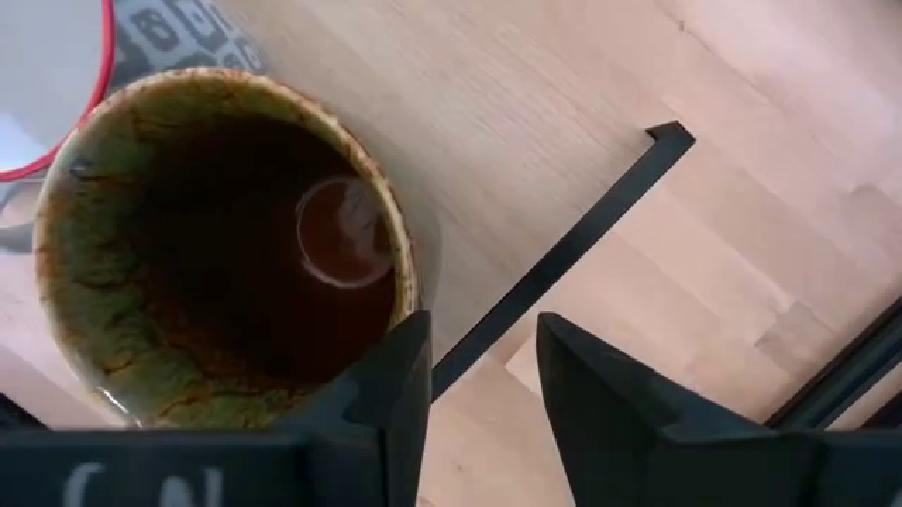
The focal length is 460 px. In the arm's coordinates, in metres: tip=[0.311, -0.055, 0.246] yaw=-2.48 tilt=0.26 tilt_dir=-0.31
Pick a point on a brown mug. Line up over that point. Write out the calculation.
Brown mug: pixel (227, 269)
Spot straight below the gripper: (506, 258)
Error right in the picture ≈ -0.108 m
Error up in the picture ≈ 0.001 m
Picture right, in the arm's axes = (cos(yaw), sin(yaw)) = (cos(-2.48), sin(-2.48)) = (-0.789, -0.614)
Picture up, in the arm's axes = (-sin(yaw), cos(yaw)) = (0.614, -0.789)
Move = error right × picture right + error up × picture up = -0.108 × (-0.789, -0.614) + 0.001 × (0.614, -0.789) = (0.086, 0.066) m
Goal = tip + move = (0.311, -0.055) + (0.086, 0.066) = (0.397, 0.011) m
Length of the move = √(0.086² + 0.066²) = 0.108 m
Lined up to begin with (within 0.02 m)? 0.108 ≥ 0.02, so no
